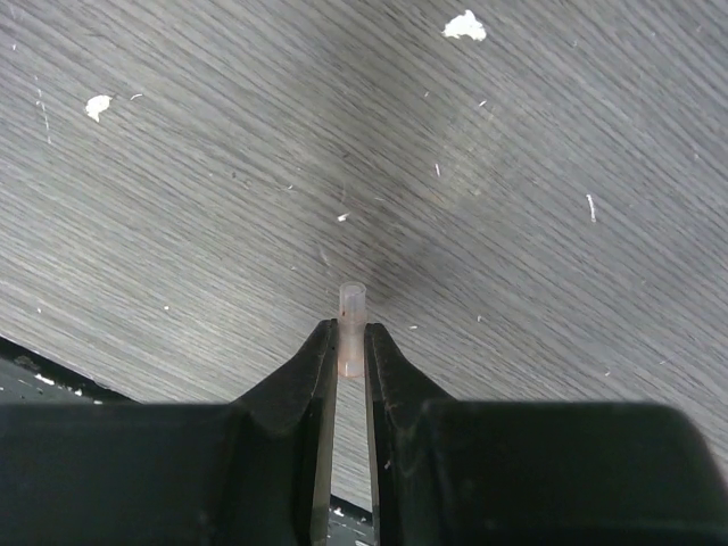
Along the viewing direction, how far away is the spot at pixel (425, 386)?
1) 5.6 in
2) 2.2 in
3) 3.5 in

3

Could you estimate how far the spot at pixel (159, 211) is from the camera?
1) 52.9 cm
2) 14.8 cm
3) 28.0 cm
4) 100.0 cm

2

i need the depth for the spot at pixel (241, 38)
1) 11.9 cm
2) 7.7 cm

1

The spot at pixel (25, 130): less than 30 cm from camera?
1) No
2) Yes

2

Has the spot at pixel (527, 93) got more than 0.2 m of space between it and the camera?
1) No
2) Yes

1

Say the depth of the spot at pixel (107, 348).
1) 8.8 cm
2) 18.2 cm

2

